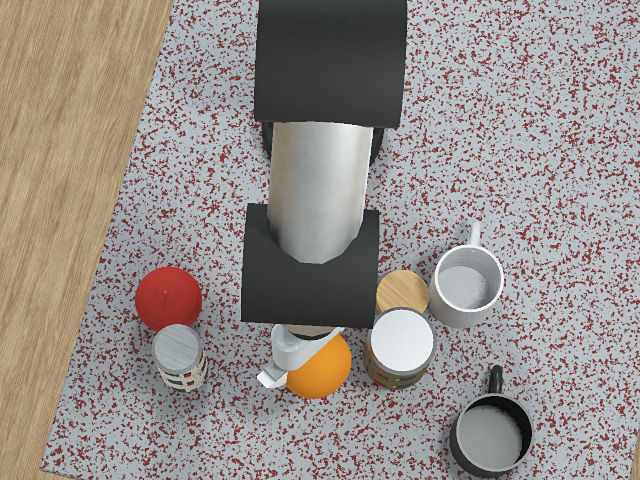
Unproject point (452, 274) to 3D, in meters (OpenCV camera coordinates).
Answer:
(0.151, 0.039, 1.789)

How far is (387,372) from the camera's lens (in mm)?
1659

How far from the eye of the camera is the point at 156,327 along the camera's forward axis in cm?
172.4

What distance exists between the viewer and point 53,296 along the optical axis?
2643 millimetres

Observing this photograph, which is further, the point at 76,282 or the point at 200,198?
the point at 76,282

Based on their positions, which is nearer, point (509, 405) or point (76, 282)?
point (509, 405)

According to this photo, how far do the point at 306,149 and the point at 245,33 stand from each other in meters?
0.607

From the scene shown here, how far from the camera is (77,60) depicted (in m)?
2.746

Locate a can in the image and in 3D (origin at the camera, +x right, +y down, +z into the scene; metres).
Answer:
(399, 348), at (0.084, 0.115, 1.659)

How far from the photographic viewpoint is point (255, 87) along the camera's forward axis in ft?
4.036

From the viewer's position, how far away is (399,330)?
1664 mm

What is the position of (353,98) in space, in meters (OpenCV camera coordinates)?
(0.026, -0.111, 1.234)

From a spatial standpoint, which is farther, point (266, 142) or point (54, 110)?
point (54, 110)

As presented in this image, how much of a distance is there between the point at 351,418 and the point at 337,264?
43.8 centimetres

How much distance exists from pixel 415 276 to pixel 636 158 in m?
0.302

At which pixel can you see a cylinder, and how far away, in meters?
(402, 291), 1.762 meters

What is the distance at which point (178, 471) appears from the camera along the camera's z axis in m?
1.733

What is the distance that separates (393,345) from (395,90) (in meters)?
0.488

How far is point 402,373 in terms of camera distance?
5.430ft
